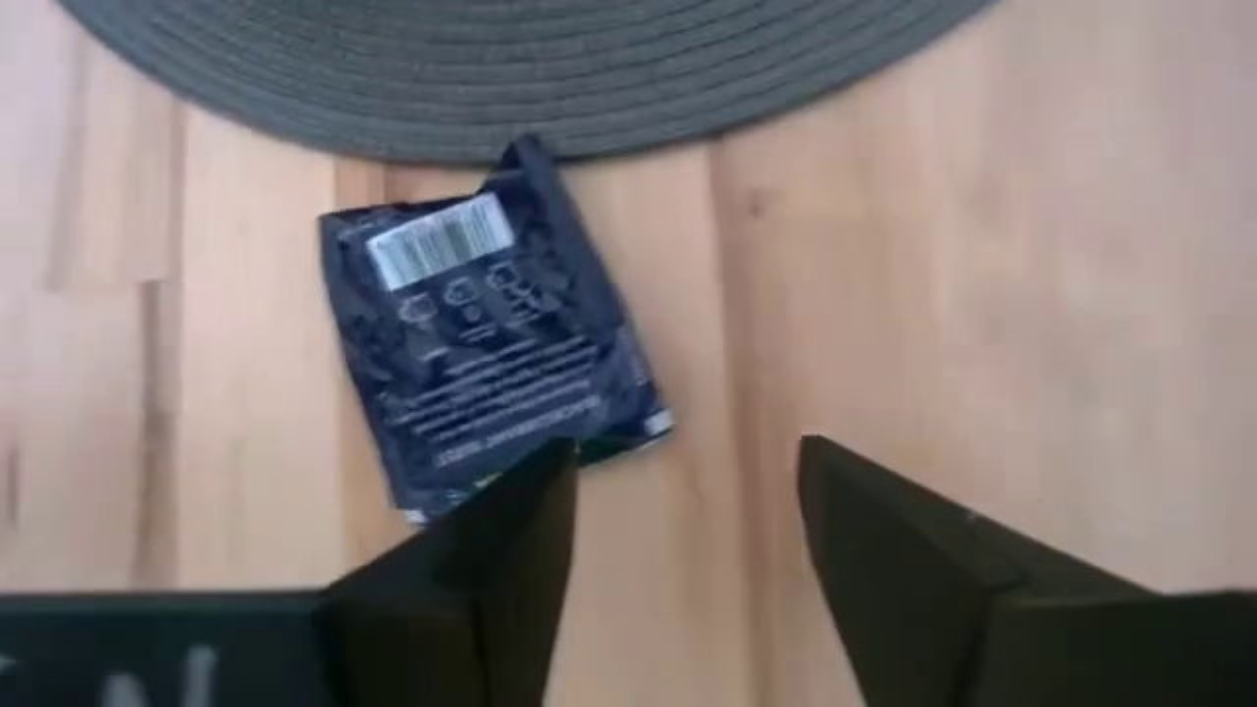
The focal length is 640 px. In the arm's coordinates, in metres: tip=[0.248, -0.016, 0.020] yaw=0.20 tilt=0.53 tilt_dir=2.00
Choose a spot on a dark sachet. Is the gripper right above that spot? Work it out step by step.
Dark sachet: pixel (495, 360)
Where the gripper would land: (699, 469)
Error right in the image ~ -0.042 m
Error up in the image ~ 0.024 m
Image right, in the arm's axes = (cos(yaw), sin(yaw)) = (cos(0.20), sin(0.20)) = (0.980, 0.199)
Image up, in the arm's axes = (-sin(yaw), cos(yaw)) = (-0.199, 0.980)
Move = error right * image right + error up * image up = -0.042 * (0.980, 0.199) + 0.024 * (-0.199, 0.980) = (-0.046, 0.015) m
Target = tip + move = (0.248, -0.016) + (-0.046, 0.015) = (0.202, -0.001) m
Distance to move = sqrt((-0.046)**2 + 0.015**2) = 0.048 m
Lined up (within 0.02 m)? 0.048 >= 0.02, so no
